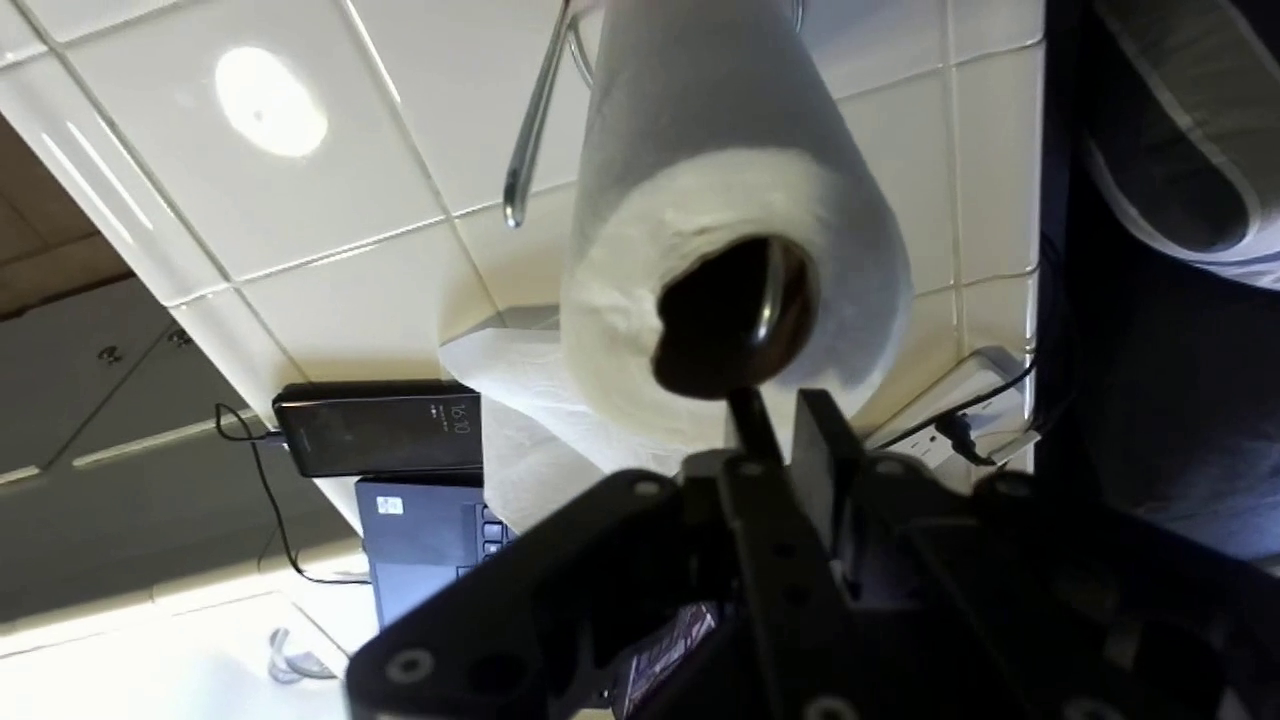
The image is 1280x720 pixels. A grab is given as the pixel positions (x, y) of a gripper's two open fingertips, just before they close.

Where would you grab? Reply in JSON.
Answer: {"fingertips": [[930, 441], [981, 428]]}

